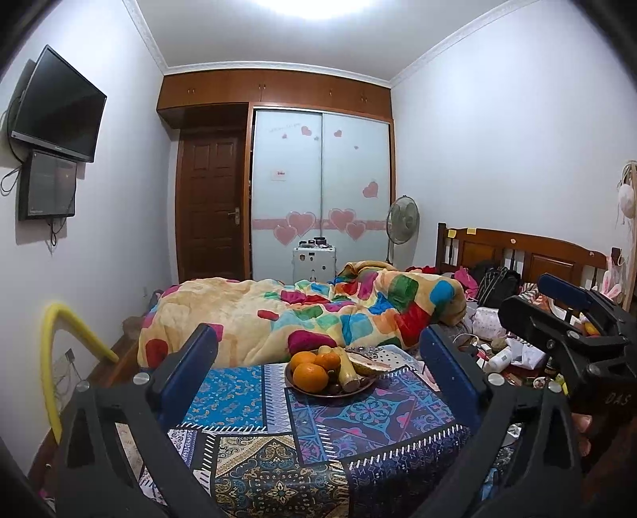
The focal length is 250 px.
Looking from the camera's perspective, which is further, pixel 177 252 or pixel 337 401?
pixel 177 252

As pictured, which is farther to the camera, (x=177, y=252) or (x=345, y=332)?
(x=177, y=252)

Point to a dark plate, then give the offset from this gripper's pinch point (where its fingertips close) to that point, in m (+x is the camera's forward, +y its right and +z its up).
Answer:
(303,389), offset (0.272, -0.029, -0.208)

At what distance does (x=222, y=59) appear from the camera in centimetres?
173.7

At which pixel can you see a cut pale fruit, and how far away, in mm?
(368, 363), 458 mm

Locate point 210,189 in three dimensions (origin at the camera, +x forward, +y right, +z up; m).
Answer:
(2.621, -1.282, 0.803)

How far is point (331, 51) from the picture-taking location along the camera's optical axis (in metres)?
1.753

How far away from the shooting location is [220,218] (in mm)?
2696

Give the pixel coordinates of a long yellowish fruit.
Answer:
(347,373)

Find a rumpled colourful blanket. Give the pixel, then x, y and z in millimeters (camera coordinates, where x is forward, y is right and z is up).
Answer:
[318, 310], at (960, -2, -214)

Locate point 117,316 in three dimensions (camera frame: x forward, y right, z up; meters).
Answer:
(1.302, -1.483, -0.434)

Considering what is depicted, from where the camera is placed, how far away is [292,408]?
1.251 feet

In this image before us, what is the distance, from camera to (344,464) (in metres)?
0.249

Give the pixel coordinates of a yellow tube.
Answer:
(46, 358)

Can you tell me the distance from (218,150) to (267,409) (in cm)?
291.2

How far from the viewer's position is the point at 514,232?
1.131 metres

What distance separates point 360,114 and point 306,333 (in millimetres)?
2404

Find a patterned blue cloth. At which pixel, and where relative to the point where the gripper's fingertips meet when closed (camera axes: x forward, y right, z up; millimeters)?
(358,414), offset (230, 68, -240)

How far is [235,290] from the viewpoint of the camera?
1.122 m

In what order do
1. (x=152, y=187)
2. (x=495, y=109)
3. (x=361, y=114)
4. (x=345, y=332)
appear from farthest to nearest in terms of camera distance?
(x=361, y=114) > (x=152, y=187) > (x=495, y=109) > (x=345, y=332)

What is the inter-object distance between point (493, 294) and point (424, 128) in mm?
1633

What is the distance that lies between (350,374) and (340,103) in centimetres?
258.2

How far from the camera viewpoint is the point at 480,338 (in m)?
0.928
